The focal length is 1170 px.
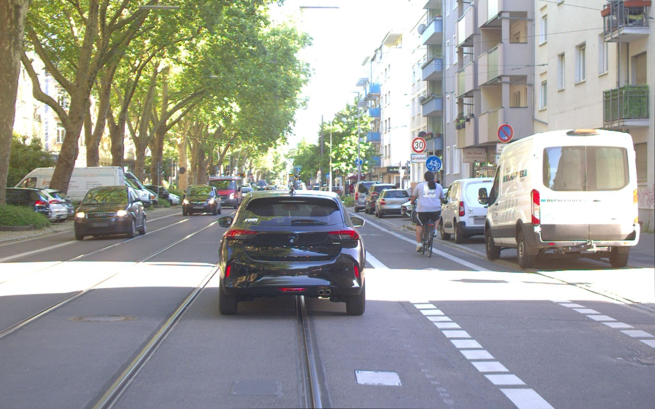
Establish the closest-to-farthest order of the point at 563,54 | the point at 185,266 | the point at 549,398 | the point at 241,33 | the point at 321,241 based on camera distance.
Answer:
the point at 549,398 < the point at 321,241 < the point at 185,266 < the point at 563,54 < the point at 241,33

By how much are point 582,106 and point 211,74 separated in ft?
114

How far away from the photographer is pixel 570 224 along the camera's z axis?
20.9 meters

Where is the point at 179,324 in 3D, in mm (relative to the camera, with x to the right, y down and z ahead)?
(-1586, 1344, 12741)

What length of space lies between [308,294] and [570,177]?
964 cm

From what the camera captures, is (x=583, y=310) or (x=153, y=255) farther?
(x=153, y=255)

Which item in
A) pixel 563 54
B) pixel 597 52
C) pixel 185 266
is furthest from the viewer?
pixel 563 54

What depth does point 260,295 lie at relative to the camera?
499 inches

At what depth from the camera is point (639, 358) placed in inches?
423

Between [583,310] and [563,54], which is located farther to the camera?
[563,54]

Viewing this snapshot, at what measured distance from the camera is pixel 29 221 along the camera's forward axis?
4022 centimetres

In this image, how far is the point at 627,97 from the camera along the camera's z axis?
117ft

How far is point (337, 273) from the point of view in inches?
506

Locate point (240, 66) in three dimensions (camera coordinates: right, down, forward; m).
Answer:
(-5.17, -8.08, 71.20)

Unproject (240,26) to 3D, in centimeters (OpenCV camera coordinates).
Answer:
(-497, -1013, 6838)

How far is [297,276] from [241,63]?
193 feet

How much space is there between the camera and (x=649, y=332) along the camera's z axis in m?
12.4

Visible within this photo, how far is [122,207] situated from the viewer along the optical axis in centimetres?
3314

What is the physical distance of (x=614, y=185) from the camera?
20846 mm

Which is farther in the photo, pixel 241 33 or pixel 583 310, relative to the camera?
pixel 241 33

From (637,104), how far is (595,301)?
2035 centimetres

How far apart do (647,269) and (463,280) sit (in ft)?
14.5

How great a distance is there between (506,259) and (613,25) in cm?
1694
